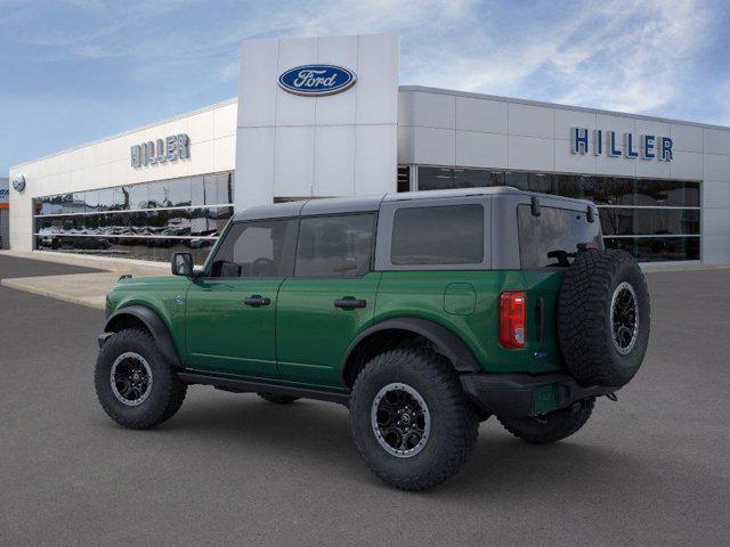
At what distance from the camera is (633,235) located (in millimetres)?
31219

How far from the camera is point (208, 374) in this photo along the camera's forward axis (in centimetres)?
596

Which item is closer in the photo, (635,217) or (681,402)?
(681,402)

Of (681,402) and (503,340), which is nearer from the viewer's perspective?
(503,340)

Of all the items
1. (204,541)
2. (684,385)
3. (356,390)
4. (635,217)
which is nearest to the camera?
(204,541)

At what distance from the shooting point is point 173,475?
498 cm

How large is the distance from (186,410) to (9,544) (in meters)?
3.12

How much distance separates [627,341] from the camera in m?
4.93

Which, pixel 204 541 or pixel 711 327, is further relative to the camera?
pixel 711 327

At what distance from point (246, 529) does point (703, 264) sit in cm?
3304

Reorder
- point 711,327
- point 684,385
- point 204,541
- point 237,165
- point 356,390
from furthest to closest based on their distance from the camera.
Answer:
point 237,165
point 711,327
point 684,385
point 356,390
point 204,541

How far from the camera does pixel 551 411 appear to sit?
5051 millimetres

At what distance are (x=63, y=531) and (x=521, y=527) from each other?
243 cm

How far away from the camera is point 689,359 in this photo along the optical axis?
9.49m

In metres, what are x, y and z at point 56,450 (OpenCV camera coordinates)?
(-2.24, 1.29, 5.55)

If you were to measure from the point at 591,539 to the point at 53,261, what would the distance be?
39949 mm

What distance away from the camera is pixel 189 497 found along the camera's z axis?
4539mm

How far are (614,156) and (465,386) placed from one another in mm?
27763

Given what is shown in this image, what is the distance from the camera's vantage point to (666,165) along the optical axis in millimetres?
32062

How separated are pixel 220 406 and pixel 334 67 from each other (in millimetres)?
17212

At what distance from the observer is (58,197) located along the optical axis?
44.4m

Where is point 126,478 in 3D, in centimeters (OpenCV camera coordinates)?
(-154, 132, 492)

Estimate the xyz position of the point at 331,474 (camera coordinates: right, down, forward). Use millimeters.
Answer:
(-223, 1333, 5059)
